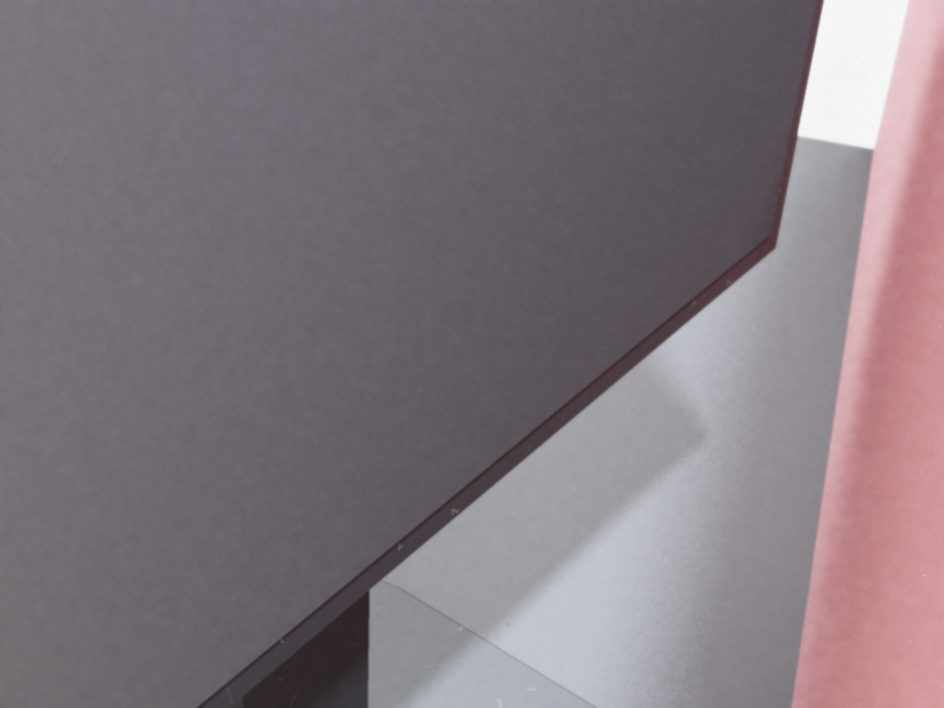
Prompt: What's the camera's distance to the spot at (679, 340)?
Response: 30.3 in

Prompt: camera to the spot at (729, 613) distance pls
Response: 24.4 in

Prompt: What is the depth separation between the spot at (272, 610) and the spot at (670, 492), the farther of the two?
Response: 10.4 in

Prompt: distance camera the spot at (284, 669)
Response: 17.8 in

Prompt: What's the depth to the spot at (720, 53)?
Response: 19.6 in

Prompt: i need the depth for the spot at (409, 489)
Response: 17.6 in

